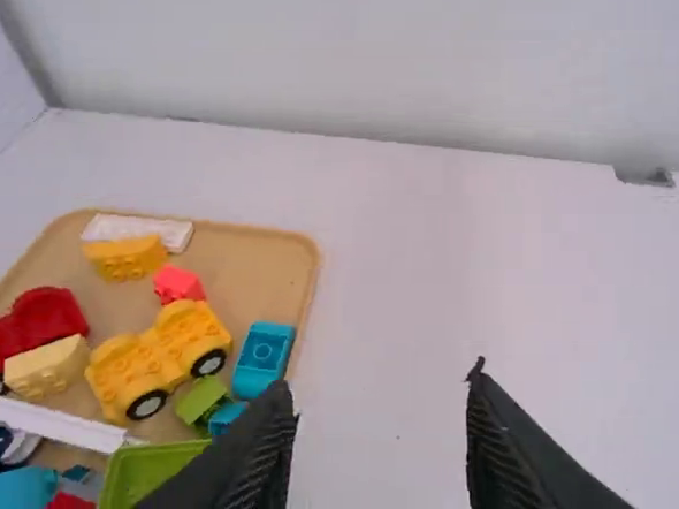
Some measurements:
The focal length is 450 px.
I'm aiming for the white plate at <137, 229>: left or right from here? Answer in JSON.
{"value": "left"}
I'm aiming for the pale yellow brick at <45, 369>: left or right from here? Answer in JSON.
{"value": "left"}
I'm aiming for the yellow curved brick at <126, 258>: left or right from here? Answer in JSON.
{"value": "left"}
if the hand moves 44 centimeters straight ahead, does it still fall short of the white plate
Answer in JSON.
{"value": false}
